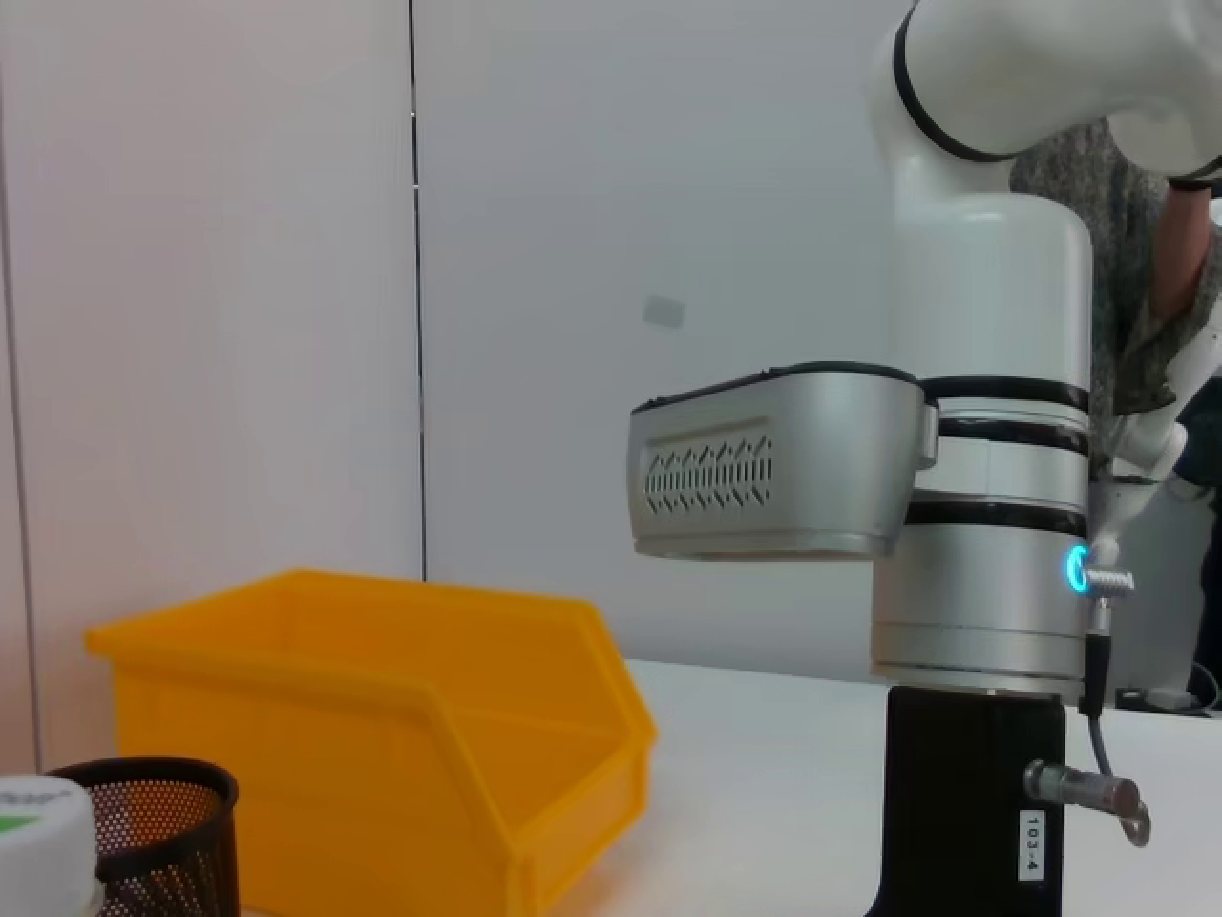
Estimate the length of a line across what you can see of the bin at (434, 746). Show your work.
Actual size ≈ 23.7 cm
Edge pixels: (119, 744), (652, 744)
Apparent size = 652 − 119 = 533 px
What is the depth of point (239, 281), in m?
0.71
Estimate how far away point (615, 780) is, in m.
0.52
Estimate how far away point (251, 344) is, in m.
0.72
